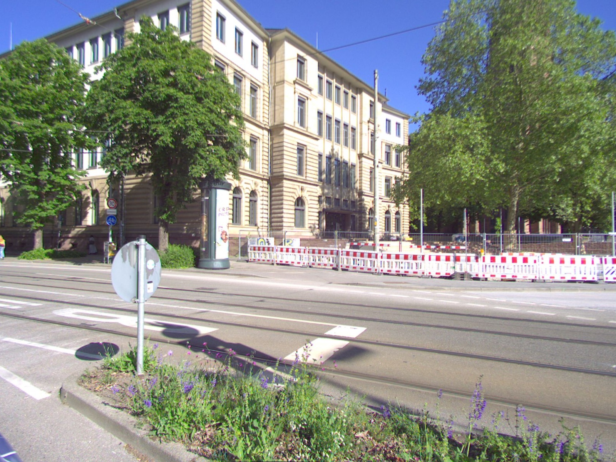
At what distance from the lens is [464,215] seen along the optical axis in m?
70.4

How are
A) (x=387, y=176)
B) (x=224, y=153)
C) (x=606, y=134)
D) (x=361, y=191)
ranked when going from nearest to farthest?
(x=224, y=153)
(x=606, y=134)
(x=361, y=191)
(x=387, y=176)

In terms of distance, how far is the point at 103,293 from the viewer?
33.7 ft

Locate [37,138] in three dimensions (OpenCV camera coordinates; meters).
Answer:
(-16.50, -5.47, 22.30)

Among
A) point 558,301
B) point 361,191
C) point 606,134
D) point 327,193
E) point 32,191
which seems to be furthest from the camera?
point 361,191

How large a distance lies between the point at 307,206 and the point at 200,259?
18.8 meters

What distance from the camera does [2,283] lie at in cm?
1258

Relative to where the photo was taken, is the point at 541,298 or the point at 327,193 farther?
the point at 327,193

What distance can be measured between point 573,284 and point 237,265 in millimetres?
15610

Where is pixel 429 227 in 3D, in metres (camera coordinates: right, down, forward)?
(24.17, -0.73, 78.90)

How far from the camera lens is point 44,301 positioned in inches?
349

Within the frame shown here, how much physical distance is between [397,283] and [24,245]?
123 ft

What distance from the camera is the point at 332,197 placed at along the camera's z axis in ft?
136

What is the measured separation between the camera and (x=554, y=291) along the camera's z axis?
13.5 m

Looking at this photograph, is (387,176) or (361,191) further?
(387,176)

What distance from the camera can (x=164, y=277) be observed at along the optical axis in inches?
621

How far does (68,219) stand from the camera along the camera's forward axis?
32.7 metres

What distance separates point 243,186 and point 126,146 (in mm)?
14530

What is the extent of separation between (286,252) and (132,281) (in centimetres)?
995

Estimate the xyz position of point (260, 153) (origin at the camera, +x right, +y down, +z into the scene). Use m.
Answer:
(-4.28, -6.69, 33.84)

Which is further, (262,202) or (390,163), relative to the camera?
(390,163)

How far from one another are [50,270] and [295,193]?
21.0 m

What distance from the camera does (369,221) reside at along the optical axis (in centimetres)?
4833
